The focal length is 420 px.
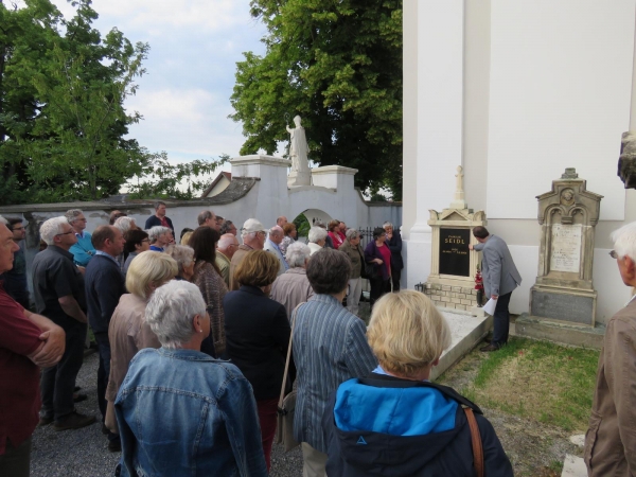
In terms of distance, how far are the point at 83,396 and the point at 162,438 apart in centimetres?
324

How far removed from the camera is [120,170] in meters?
8.45

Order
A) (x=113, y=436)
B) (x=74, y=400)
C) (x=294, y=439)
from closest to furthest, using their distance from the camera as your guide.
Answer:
(x=294, y=439)
(x=113, y=436)
(x=74, y=400)

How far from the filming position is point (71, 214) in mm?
4969

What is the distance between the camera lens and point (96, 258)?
10.8ft

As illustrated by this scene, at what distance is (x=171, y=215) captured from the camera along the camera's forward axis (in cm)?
783

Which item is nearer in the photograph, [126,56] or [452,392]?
[452,392]

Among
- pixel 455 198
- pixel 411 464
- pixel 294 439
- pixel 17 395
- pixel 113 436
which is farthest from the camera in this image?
pixel 455 198

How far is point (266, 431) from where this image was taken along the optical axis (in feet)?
8.60

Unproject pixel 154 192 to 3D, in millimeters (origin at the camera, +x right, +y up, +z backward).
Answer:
(-3913, 1102, -10000)

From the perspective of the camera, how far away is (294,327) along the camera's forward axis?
7.45 feet

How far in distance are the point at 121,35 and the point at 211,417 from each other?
17.0 m

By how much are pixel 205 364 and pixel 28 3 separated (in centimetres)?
1771

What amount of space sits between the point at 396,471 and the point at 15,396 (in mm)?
1761

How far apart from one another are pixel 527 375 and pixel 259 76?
1530cm

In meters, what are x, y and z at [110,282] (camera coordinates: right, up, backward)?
(-1.59, -0.34, -3.21)

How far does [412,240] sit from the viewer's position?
28.4 feet

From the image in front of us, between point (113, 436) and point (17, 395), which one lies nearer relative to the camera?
point (17, 395)

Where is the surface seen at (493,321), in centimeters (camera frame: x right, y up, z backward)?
(263, -125, -627)

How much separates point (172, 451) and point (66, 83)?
864 cm

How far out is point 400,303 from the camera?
56.8 inches

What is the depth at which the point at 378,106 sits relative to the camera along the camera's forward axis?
14719 mm
